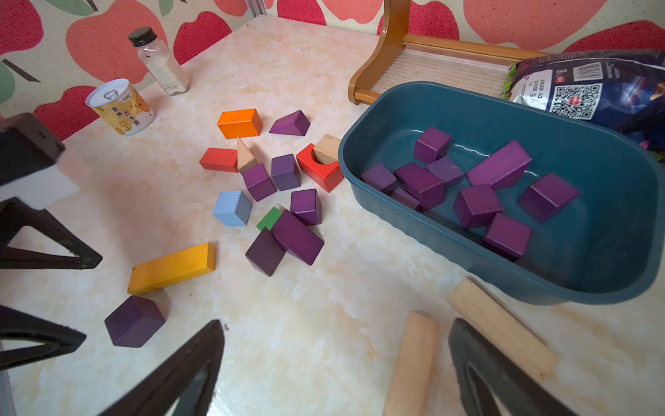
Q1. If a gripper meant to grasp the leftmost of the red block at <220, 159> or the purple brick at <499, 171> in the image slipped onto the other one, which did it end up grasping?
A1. the purple brick

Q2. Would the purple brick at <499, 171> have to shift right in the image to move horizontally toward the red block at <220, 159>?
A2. no

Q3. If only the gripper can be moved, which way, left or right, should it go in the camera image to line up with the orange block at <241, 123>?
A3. left

